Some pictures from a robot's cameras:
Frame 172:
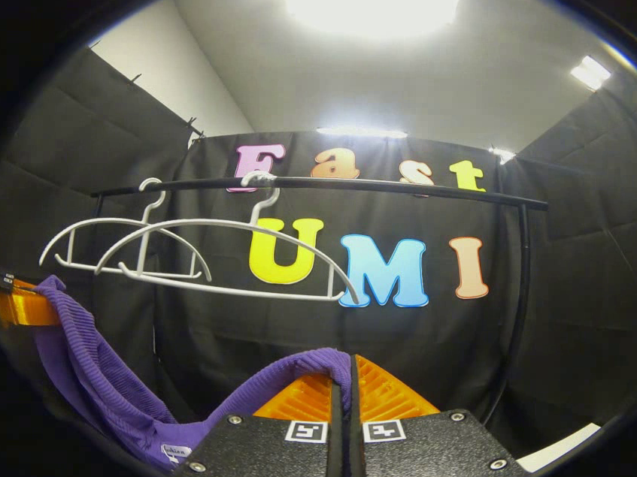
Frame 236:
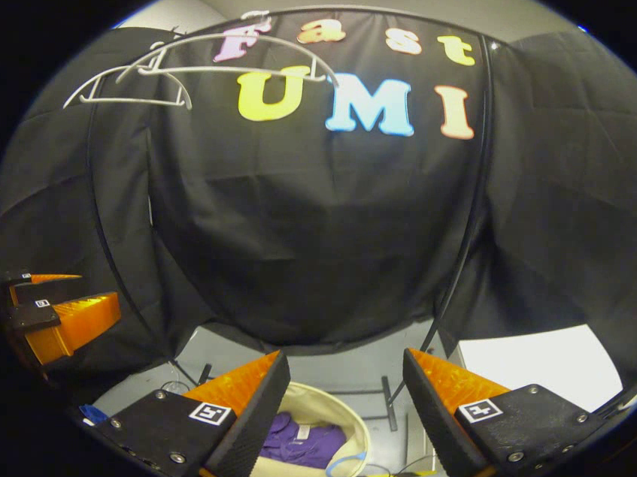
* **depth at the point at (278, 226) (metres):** 0.96
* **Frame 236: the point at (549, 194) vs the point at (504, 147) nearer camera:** point at (549, 194)
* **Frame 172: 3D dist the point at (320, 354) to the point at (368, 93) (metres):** 2.46
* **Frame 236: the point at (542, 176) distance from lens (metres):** 0.58
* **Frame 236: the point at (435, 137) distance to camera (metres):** 0.85
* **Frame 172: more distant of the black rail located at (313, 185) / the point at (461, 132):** point at (461, 132)
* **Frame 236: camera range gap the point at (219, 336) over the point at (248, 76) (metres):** 0.39
